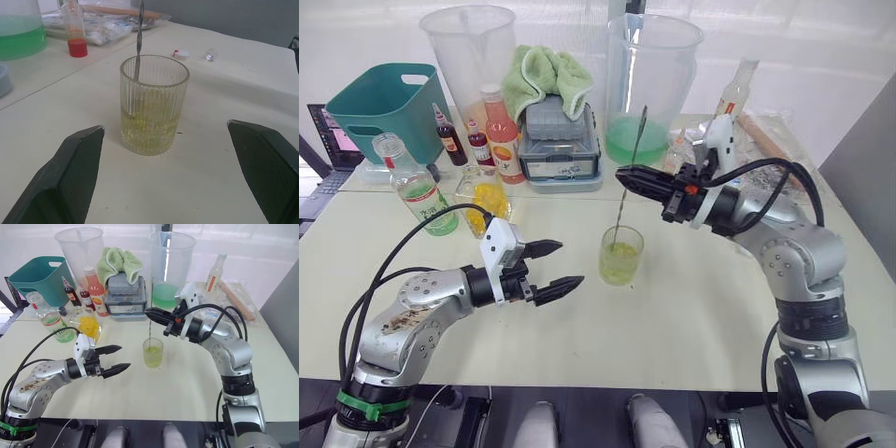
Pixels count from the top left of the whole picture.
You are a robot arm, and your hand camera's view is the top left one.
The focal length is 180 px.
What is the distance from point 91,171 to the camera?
0.079 m

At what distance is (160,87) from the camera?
159 mm

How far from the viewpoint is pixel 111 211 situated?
0.153 meters

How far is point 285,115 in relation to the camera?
279 mm

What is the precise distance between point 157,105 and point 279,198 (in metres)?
0.121

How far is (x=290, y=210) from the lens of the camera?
0.193 ft

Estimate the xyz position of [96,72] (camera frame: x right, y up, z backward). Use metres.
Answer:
(-0.101, 0.073, -0.343)

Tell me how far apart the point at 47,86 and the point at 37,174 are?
0.280 meters

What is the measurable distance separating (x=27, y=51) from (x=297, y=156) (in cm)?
44.5

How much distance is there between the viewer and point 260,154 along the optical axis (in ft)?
0.238

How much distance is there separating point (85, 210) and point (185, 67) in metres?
0.155

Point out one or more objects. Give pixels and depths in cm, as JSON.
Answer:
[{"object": "cap", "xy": [181, 54], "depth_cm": 41.7}]

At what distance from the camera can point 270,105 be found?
29.7 cm

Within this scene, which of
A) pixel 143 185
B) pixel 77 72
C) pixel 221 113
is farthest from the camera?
pixel 77 72

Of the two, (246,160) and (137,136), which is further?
(137,136)

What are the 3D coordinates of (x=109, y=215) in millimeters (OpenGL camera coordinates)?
(-34, -87, -151)

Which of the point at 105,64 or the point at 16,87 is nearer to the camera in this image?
the point at 16,87

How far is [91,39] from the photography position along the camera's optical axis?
42.1 centimetres
